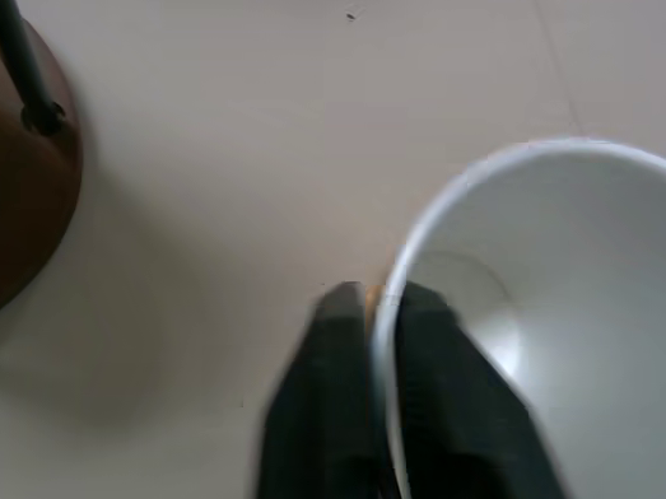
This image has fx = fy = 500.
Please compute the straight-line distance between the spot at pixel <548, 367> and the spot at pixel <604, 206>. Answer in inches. 2.2in
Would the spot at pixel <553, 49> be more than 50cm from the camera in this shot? No
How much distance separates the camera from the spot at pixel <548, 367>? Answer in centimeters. 13.5cm
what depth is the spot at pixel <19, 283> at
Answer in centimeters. 13.4cm
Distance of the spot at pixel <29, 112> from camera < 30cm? Yes
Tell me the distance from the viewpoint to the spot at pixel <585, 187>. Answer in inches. 3.6in
